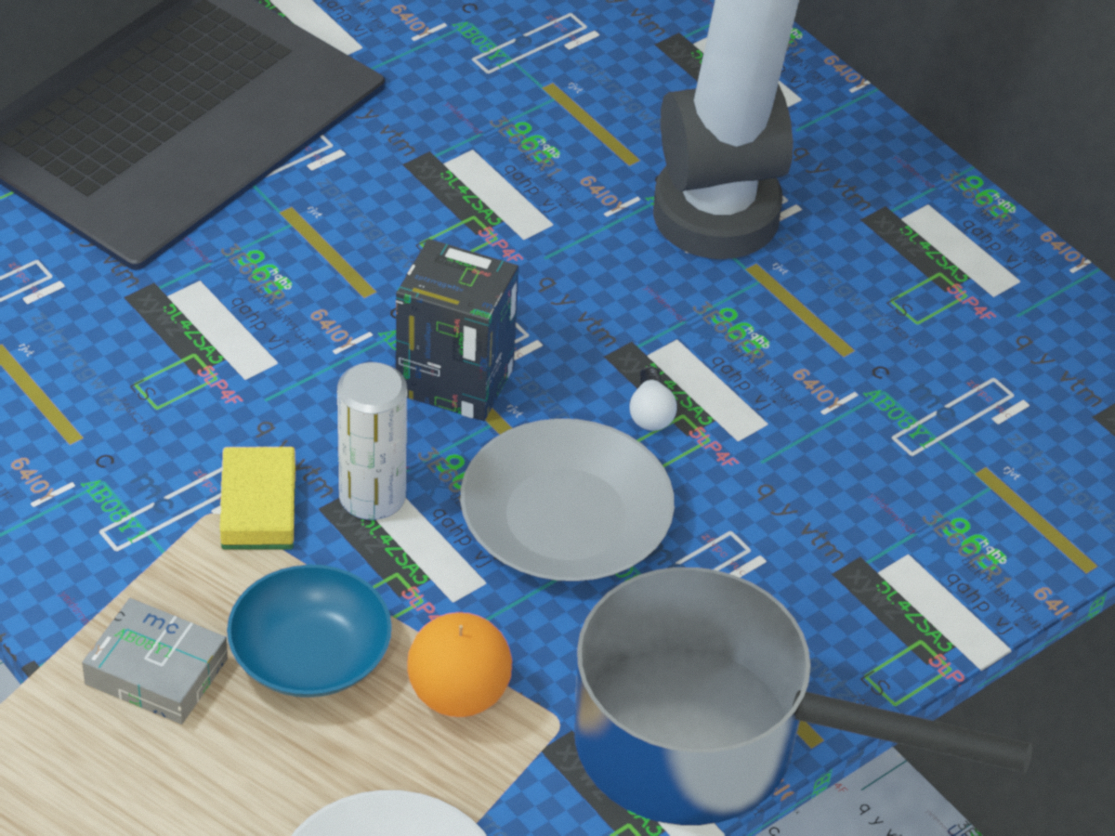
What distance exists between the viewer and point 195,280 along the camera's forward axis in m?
2.447

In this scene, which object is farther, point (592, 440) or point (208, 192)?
point (208, 192)

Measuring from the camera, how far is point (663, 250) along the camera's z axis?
2499mm

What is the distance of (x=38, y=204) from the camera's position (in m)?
2.490

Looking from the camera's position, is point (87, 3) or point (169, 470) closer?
point (169, 470)

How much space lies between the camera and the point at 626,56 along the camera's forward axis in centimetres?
267.3

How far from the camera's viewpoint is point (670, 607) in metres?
2.161

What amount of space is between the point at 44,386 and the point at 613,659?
1.781 ft

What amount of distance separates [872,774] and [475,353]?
1049 mm

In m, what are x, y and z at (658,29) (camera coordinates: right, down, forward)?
(0.096, -0.368, 2.702)

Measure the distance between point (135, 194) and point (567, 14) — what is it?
1.553ft

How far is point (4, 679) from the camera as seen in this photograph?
3184mm

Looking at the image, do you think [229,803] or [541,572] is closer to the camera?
[229,803]

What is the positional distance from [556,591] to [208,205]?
51.3 centimetres

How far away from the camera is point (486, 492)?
7.488ft

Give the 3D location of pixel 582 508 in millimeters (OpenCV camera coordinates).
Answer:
(20, 73, 2288)

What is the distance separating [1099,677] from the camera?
9.142 ft
